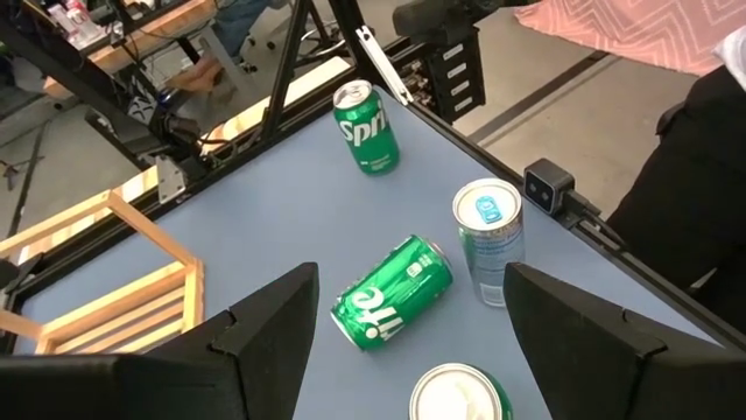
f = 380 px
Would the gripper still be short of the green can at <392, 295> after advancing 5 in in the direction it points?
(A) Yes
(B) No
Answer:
(A)
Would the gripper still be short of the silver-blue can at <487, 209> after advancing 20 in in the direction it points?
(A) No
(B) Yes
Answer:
(A)
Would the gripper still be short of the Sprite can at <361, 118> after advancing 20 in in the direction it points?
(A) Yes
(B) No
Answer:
(B)
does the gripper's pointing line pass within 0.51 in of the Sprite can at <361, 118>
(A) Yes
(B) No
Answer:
(B)
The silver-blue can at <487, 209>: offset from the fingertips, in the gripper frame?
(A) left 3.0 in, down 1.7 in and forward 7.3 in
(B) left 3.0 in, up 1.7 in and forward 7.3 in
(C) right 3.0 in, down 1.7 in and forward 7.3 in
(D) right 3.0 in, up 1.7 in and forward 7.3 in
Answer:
(C)
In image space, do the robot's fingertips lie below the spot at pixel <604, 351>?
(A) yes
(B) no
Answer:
(B)
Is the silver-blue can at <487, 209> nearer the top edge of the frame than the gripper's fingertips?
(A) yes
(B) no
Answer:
(A)
